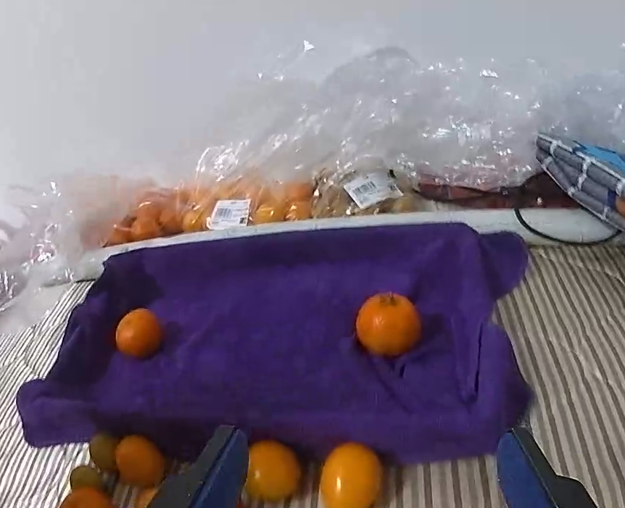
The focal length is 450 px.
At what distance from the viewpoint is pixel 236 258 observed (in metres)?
0.423

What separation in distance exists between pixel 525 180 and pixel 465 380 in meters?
0.243

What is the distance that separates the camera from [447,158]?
0.420m

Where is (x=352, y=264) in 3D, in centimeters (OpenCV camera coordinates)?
(3.5, 0.9, 39.1)

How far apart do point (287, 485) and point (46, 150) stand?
0.626 metres

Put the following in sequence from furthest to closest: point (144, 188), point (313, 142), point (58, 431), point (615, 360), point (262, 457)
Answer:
point (144, 188), point (313, 142), point (58, 431), point (615, 360), point (262, 457)

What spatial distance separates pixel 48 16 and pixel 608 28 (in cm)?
73.6

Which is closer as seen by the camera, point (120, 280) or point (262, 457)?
point (262, 457)

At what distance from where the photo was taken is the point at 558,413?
0.228 metres

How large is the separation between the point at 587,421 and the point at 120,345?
35.0 centimetres

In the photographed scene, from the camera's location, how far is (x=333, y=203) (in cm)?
46.0

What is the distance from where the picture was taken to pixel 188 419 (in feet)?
0.799

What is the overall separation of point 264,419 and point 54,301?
1.288ft

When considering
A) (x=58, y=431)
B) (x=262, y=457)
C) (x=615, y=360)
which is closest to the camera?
(x=262, y=457)

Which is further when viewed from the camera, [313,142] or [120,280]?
[313,142]

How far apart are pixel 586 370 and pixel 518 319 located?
0.226 ft

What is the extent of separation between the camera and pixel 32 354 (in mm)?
407

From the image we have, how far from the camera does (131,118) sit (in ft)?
1.844

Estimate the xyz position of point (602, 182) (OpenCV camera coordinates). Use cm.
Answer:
(24.4, -7.0, 32.2)

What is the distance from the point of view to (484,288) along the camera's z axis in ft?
0.966

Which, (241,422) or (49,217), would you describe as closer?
(241,422)

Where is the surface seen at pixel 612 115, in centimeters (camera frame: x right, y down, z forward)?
(34.7, -18.1, 43.0)

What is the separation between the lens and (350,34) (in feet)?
1.585
